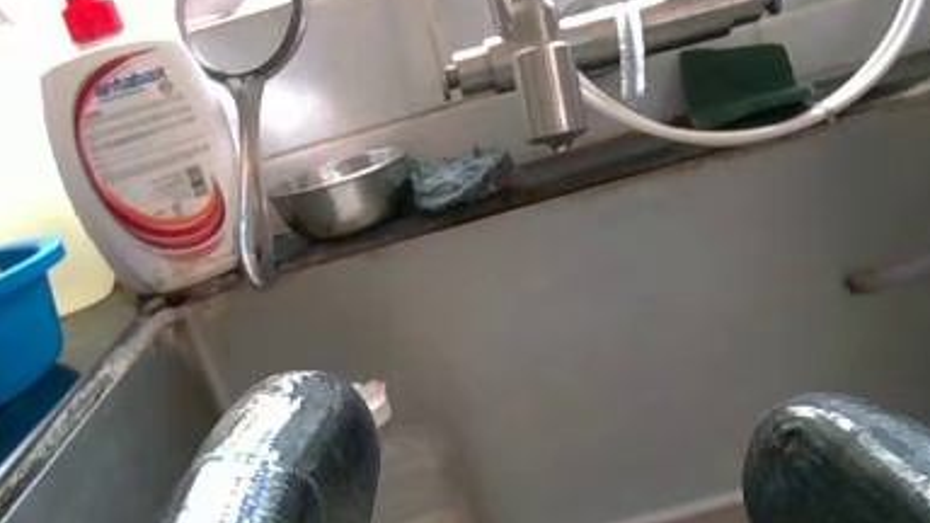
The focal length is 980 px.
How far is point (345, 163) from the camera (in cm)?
57.7
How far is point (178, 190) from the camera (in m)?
0.532
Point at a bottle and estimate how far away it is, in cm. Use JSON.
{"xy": [139, 122], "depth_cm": 52.2}
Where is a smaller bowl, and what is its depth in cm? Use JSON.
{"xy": [352, 194], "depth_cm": 53.6}
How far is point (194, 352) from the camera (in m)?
0.549
